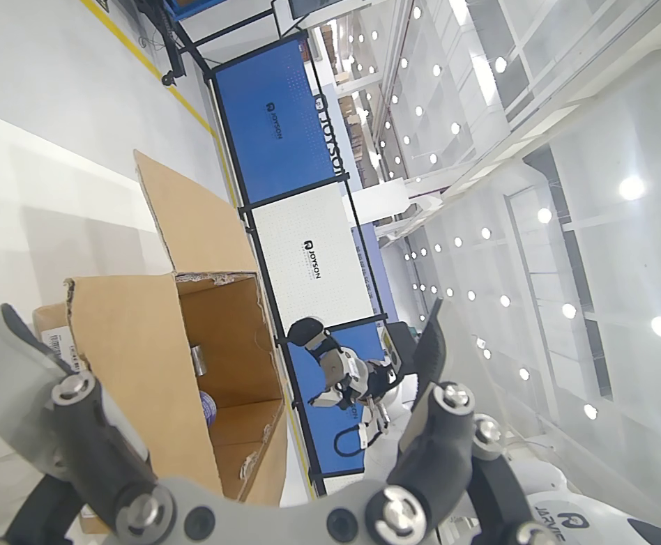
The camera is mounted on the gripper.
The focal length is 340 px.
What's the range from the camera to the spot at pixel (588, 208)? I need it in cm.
Close to 439.8 centimetres.
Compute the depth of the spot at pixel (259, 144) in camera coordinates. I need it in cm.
It's about 335.6 centimetres away.
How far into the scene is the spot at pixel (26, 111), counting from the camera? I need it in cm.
The depth is 100.8 centimetres.
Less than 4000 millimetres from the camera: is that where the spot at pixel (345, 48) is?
No.
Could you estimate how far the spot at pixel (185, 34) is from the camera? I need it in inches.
It's 109.6 inches away.
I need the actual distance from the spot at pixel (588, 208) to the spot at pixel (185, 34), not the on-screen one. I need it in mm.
Looks like 4802 millimetres.
